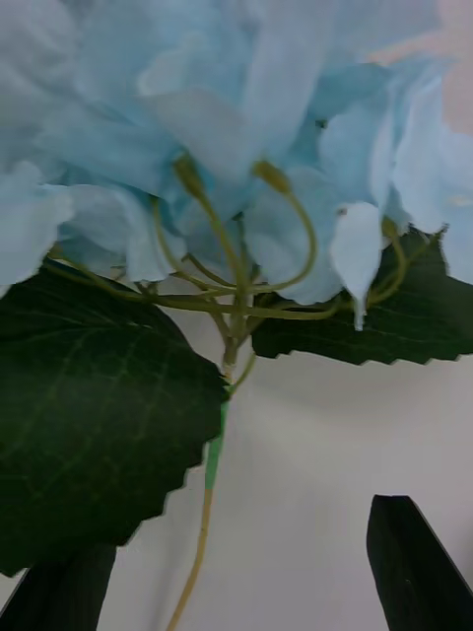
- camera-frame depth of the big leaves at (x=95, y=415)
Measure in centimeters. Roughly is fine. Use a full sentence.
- The big leaves at (x=95, y=415) sits 7cm from the camera.
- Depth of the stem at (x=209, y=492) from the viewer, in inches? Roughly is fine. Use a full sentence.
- From the lens, the stem at (x=209, y=492) is about 7in away.
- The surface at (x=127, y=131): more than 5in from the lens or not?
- no
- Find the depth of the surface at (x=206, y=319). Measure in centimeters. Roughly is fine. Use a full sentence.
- Relative to the camera, the surface at (x=206, y=319) sits at a depth of 16cm.
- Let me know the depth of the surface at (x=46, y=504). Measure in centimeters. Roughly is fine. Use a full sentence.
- The surface at (x=46, y=504) lies at roughly 7cm from the camera.
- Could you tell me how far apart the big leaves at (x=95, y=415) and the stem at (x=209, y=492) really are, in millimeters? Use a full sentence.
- The segment joining the big leaves at (x=95, y=415) and the stem at (x=209, y=492) has a length of 120mm.
